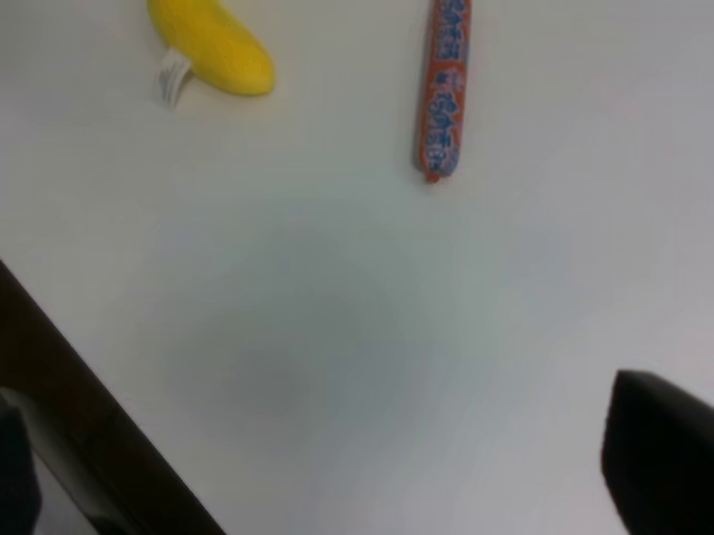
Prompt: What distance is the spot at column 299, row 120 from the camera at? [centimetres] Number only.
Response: 45.3

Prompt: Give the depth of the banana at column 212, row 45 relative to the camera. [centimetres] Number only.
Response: 44.9

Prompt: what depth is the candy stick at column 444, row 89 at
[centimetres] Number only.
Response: 43.3

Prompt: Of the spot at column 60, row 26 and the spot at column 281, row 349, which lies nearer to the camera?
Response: spot at column 281, row 349

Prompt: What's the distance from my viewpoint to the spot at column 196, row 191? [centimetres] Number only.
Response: 43.0

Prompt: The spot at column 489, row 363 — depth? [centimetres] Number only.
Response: 37.9

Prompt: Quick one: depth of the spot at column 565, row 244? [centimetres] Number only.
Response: 41.1

